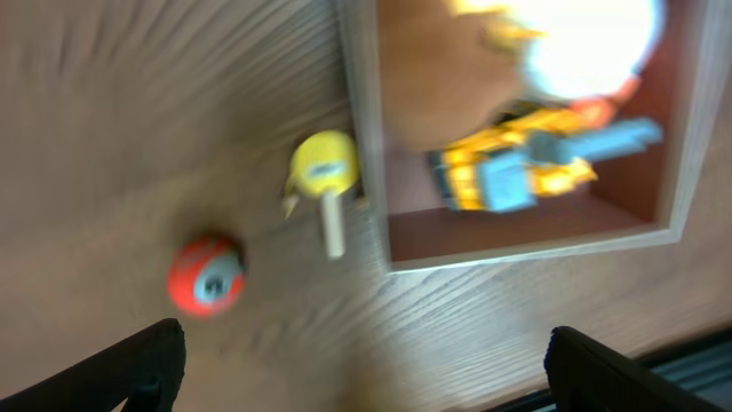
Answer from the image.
the spot at pixel (319, 50) vs the spot at pixel (468, 48), which is further away the spot at pixel (319, 50)
the spot at pixel (682, 38) vs the spot at pixel (106, 372), which is further away the spot at pixel (682, 38)
the spot at pixel (477, 73) vs the spot at pixel (706, 228), which is further away the spot at pixel (706, 228)
Tell me the distance from the viewpoint to the spot at pixel (376, 248). 32.9 centimeters
